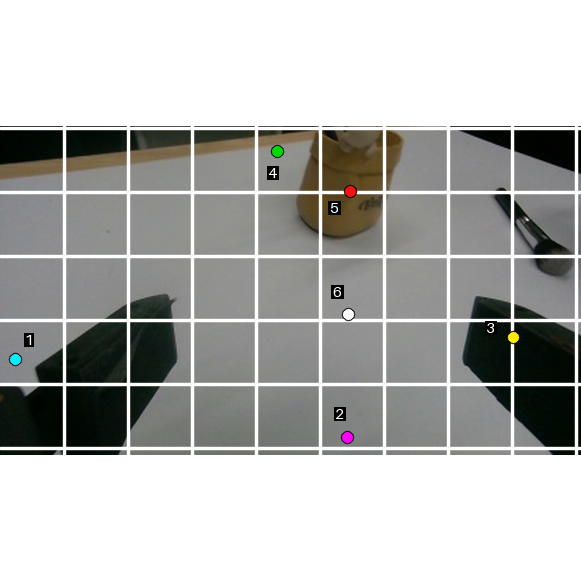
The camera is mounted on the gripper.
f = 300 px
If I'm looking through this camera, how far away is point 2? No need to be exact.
15 centimetres.
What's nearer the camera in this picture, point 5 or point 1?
Point 1.
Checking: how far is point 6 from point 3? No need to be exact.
13 centimetres.
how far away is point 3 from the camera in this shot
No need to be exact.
8 centimetres.
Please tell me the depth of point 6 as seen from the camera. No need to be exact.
20 centimetres.
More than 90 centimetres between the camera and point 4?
No.
